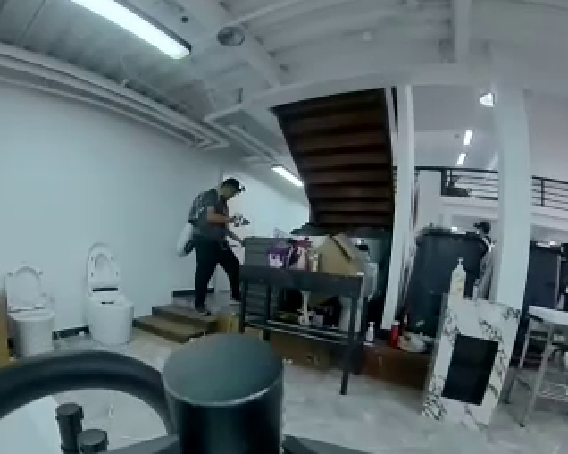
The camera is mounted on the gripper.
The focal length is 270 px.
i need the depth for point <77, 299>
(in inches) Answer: 90.3 inches
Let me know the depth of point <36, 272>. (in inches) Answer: 70.8 inches
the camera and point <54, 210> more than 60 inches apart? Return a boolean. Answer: True
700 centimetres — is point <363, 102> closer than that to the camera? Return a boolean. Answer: True
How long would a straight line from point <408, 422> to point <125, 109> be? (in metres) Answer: 3.937 metres
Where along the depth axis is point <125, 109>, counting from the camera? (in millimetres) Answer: 2833 millimetres
